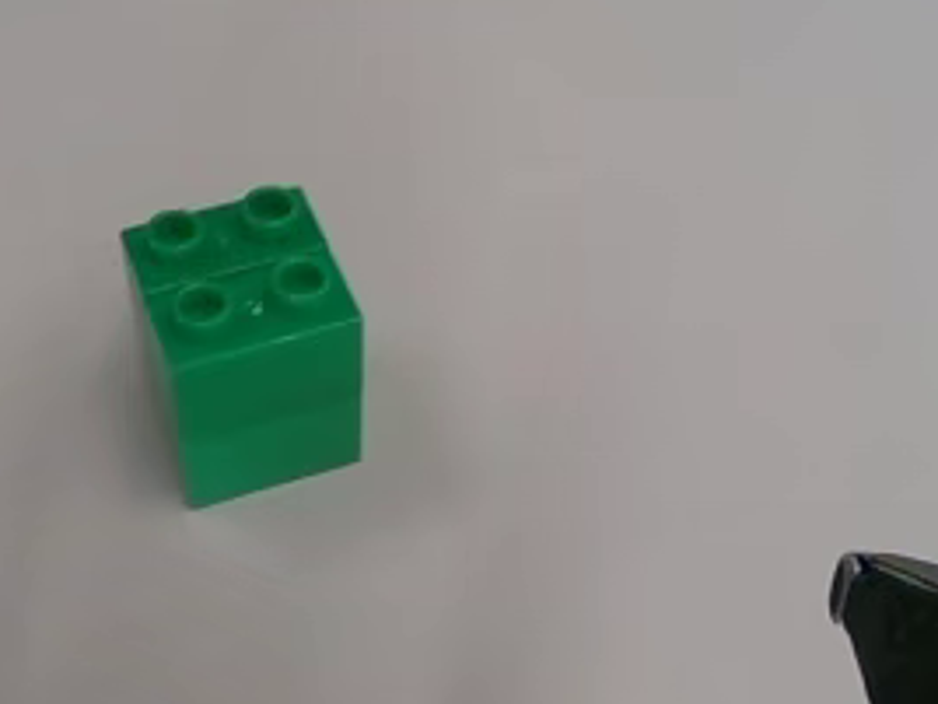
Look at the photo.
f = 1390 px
- How long is it, the green cube @ (239, 288)? Spell it out.
- Five centimetres.
